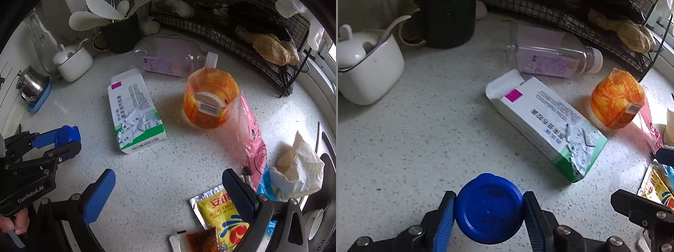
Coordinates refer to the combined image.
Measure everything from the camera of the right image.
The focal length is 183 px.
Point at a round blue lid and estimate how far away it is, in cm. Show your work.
Position in the image: (488, 208)
Opposite edges: (458, 194), (521, 225)
Span in the image = sqrt((521 - 458)^2 + (225 - 194)^2) = 70 px
Physical span ≈ 4.1 cm
Depth = focal length * physical span / span in the image = 183 * 4.1 / 70 = 10.7 cm
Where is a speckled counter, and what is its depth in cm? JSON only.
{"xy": [395, 137], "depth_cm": 17.4}
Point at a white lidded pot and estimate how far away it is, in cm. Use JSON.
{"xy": [365, 68], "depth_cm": 14.4}
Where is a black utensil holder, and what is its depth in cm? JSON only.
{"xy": [446, 21], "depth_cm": 19.1}
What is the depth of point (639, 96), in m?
0.153
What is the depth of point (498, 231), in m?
0.098
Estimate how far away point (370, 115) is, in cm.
18.4
